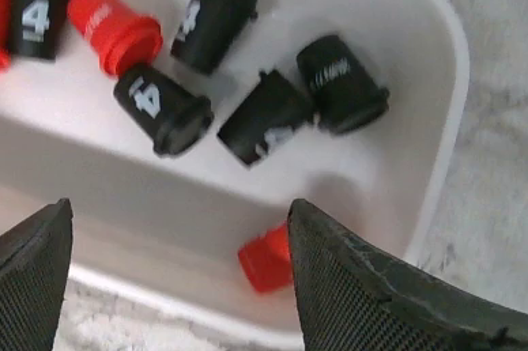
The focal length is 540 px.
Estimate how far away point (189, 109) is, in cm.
24.2
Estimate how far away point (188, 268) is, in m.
0.270
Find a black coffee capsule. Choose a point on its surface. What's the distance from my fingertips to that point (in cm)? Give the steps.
Where the fingertips would meet: pixel (167, 217), depth ≈ 14.9 cm
Black coffee capsule: pixel (174, 116), depth ≈ 24.1 cm
Ahead = object depth − fingertip depth = 24.1 − 14.9 = 9.2 cm
Right of the fingertips ≈ 0.0 cm
Down from the fingertips ≈ -3.4 cm
Straight-line distance = √(ahead² + right² + down²) = √(9.2² + 0.0² + (-3.4)²) = 9.8 cm
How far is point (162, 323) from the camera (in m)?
0.269
